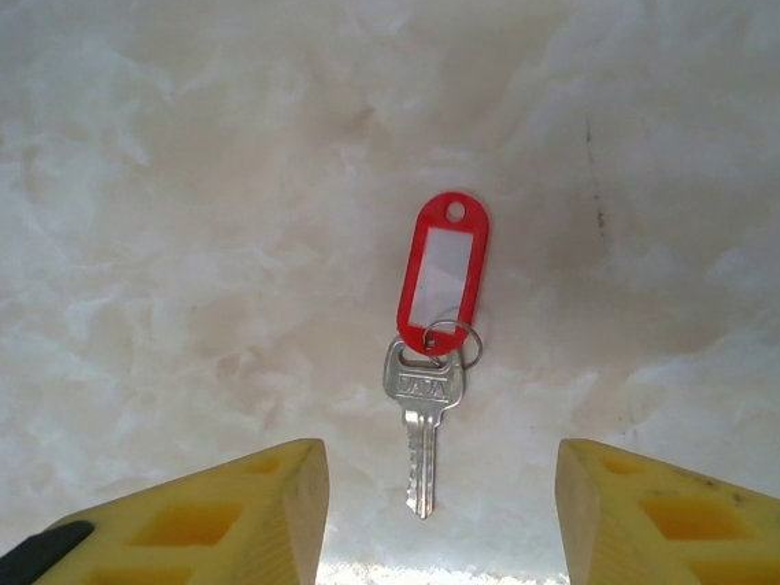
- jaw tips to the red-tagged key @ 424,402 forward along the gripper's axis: 6 centimetres
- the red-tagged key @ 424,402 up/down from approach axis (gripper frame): 4 centimetres down
